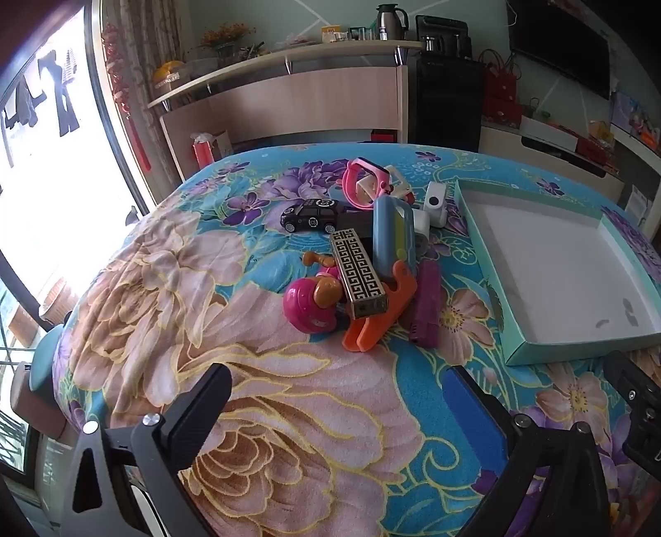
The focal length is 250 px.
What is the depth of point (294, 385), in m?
0.16
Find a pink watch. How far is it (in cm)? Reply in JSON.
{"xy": [350, 178], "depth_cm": 25.8}
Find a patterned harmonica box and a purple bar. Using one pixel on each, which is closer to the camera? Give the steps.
Patterned harmonica box: pixel (366, 295), depth ≈ 14.0 cm
Purple bar: pixel (423, 332), depth ≈ 16.3 cm
Comparison: 14.0 < 16.3
Closer to the camera: patterned harmonica box
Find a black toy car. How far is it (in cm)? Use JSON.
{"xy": [317, 215], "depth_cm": 25.2}
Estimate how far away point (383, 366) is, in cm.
16.0
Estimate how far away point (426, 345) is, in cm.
16.3
